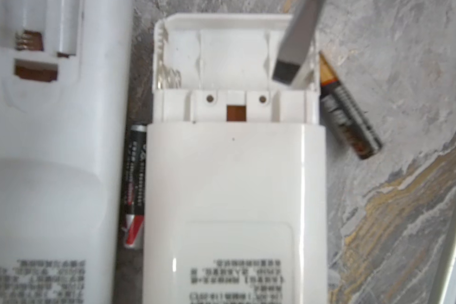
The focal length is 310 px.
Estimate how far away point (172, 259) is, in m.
0.08
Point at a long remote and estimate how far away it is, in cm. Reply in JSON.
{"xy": [28, 168], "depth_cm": 9.3}
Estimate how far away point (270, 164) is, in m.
0.09
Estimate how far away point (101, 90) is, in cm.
9.7
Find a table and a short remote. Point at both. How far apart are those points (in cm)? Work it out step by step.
Table: at (399, 24), depth ≈ 13.8 cm
Short remote: at (232, 216), depth ≈ 8.5 cm
Difference across the image ≈ 10.3 cm
Depth difference = 13.8 − 8.5 = 5.3 cm
Distance = √(difference across the image² + depth difference²) = √(10.3² + 5.3²) = 11.6 cm
